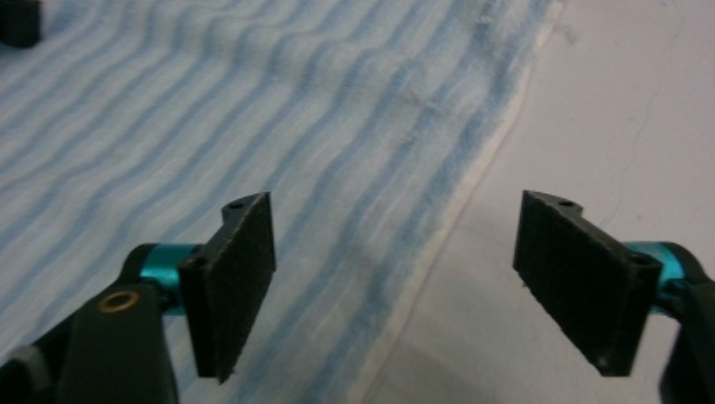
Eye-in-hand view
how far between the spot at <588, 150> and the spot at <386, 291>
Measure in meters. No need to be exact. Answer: 0.10
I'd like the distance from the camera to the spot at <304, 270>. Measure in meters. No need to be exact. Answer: 0.13
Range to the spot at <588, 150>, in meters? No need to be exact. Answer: 0.15
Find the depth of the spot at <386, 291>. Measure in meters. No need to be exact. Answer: 0.13
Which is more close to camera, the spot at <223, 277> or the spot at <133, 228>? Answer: spot at <223, 277>
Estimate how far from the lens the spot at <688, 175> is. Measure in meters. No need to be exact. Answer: 0.14
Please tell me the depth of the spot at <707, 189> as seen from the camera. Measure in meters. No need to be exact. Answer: 0.14
